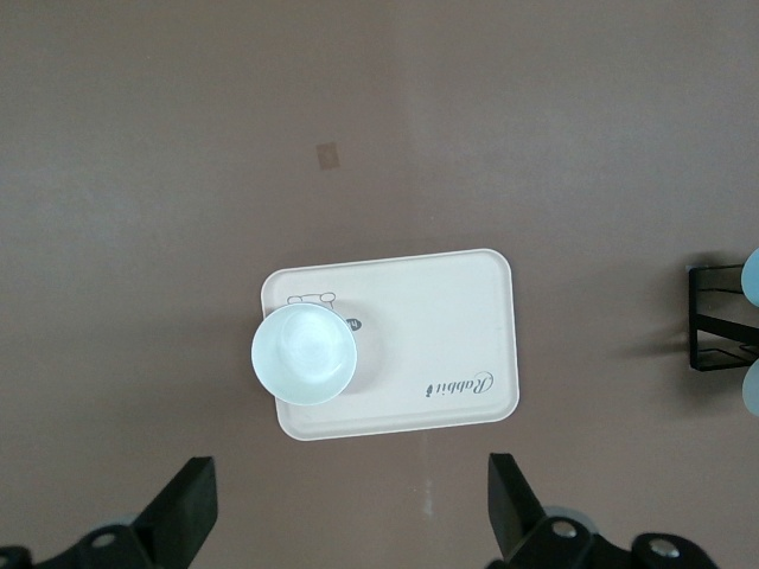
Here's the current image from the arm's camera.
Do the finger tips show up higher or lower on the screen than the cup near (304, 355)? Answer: In the camera image, the finger tips appear lower than the cup near (304, 355).
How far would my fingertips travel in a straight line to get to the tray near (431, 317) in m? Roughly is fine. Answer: Approximately 0.41 metres.
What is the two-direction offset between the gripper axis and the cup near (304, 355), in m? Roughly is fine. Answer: The gripper should go 0.09 metres left and 0.05 metres down.
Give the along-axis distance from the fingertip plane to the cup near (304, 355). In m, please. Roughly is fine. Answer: Still 0.39 metres.
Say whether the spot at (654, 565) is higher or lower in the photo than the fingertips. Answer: In the photo, the spot at (654, 565) appears lower than the fingertips.
